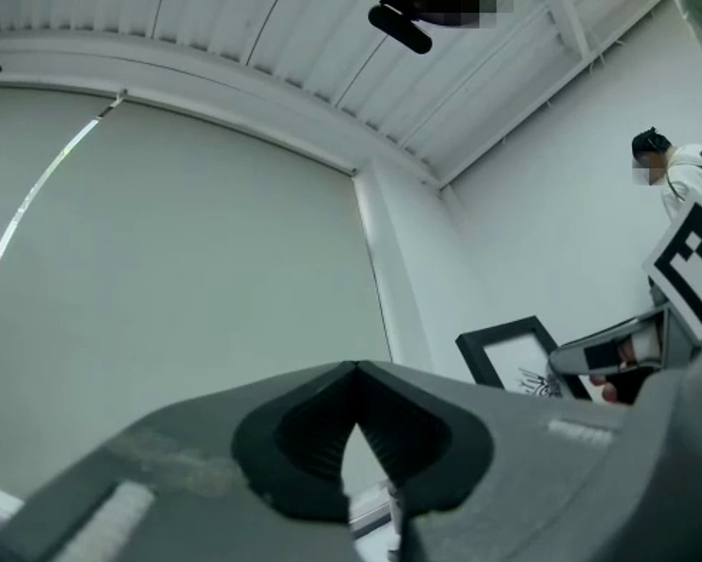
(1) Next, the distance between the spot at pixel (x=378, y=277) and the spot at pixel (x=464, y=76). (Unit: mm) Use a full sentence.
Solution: A string stretched from the spot at pixel (x=378, y=277) to the spot at pixel (x=464, y=76) would measure 1572 mm.
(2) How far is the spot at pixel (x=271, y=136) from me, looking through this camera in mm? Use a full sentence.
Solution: From where the picture was taken, the spot at pixel (x=271, y=136) is about 1121 mm away.
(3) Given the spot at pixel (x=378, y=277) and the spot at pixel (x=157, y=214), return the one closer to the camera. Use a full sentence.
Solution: Comparing how far the spot at pixel (x=378, y=277) and the spot at pixel (x=157, y=214) are from the camera, the nearer is the spot at pixel (x=157, y=214).
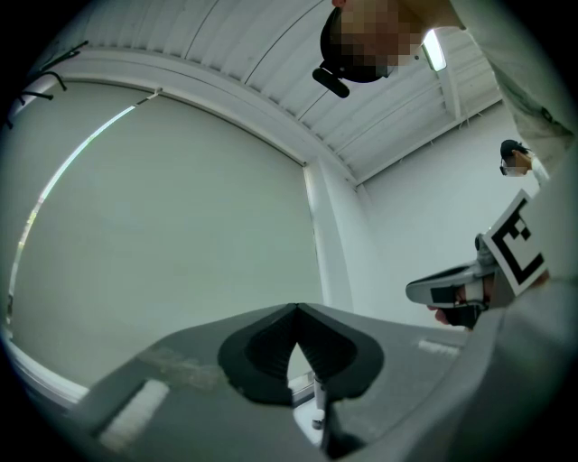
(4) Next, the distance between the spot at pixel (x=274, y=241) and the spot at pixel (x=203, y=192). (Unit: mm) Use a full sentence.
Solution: A string stretched from the spot at pixel (x=274, y=241) to the spot at pixel (x=203, y=192) would measure 473 mm.
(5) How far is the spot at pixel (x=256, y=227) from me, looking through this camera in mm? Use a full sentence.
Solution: From where the picture was taken, the spot at pixel (x=256, y=227) is about 756 mm away.
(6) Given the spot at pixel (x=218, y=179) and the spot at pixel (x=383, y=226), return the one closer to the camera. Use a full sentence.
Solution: Comparing how far the spot at pixel (x=218, y=179) and the spot at pixel (x=383, y=226) are from the camera, the nearer is the spot at pixel (x=218, y=179).
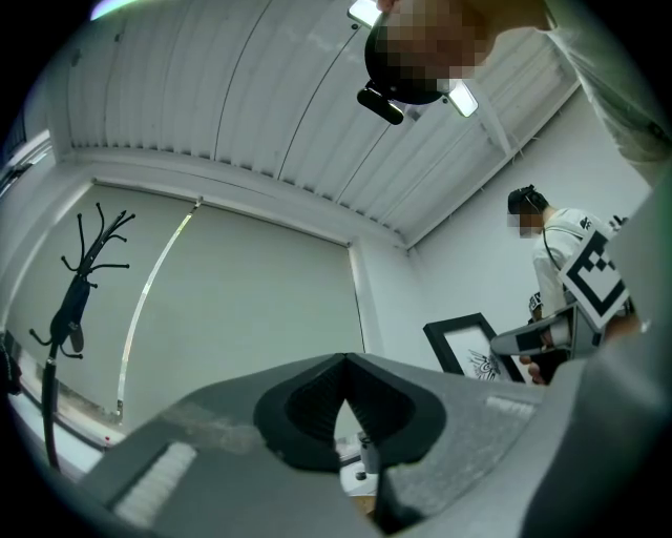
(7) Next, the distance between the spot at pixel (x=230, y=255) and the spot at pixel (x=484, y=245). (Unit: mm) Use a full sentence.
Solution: A string stretched from the spot at pixel (x=230, y=255) to the spot at pixel (x=484, y=245) would measure 2481 mm.
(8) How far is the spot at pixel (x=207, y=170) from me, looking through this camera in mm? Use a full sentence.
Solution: From where the picture was taken, the spot at pixel (x=207, y=170) is about 1089 mm away.
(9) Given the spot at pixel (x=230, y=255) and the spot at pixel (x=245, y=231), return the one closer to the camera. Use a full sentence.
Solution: Comparing how far the spot at pixel (x=230, y=255) and the spot at pixel (x=245, y=231) are from the camera, the nearer is the spot at pixel (x=230, y=255).
